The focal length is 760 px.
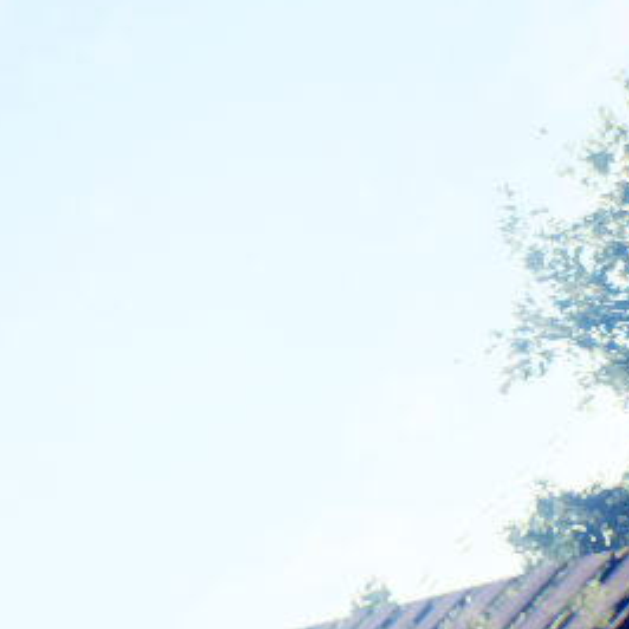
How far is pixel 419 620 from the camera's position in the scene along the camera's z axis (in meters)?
6.99

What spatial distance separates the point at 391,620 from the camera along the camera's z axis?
7.29 m

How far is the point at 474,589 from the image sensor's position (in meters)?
6.82

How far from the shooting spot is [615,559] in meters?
5.97

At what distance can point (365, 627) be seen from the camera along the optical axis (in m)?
7.49

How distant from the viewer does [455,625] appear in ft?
21.7

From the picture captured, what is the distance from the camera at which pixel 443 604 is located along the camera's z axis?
6.96 meters

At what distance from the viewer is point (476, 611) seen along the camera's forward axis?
6.56 meters
